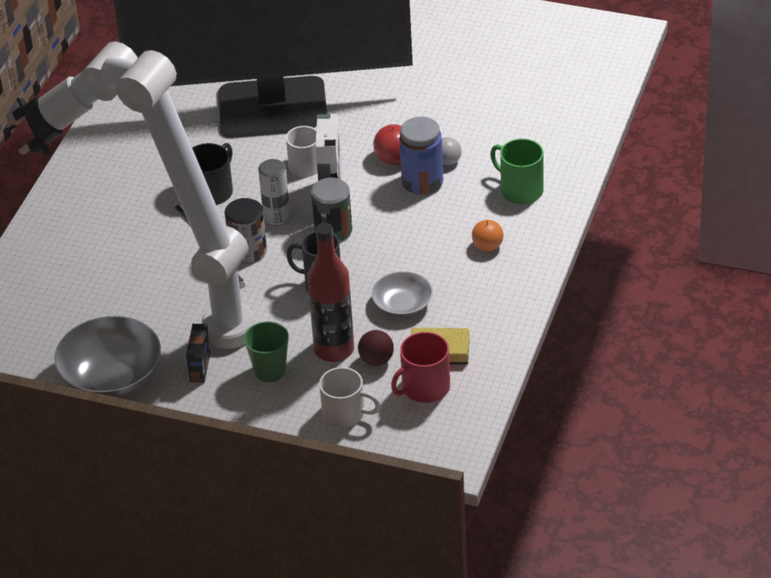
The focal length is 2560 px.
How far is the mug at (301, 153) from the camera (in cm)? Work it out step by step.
Real size ≈ 10.0 cm
Edge pixels: (300, 126), (302, 176)
Size in pixels = √((302 − 300)² + (176 − 126)²) = 50 px
Distance = focal length × real size / size in pixels = 2560 × 10.0 / 50 = 512.0 cm
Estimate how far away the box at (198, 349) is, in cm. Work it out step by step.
Real size ≈ 10.8 cm
Edge pixels: (196, 382), (200, 323)
Size in pixels = √((200 − 196)² + (382 − 323)²) = 59 px
Distance = focal length × real size / size in pixels = 2560 × 10.8 / 59 = 468.6 cm
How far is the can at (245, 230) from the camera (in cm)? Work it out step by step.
Real size ≈ 12.6 cm
Edge pixels: (242, 198), (249, 262)
Size in pixels = √((249 − 242)² + (262 − 198)²) = 64 px
Distance = focal length × real size / size in pixels = 2560 × 12.6 / 64 = 504.0 cm
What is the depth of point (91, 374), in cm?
473.3
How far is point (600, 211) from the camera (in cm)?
598.5
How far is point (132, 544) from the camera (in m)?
4.699
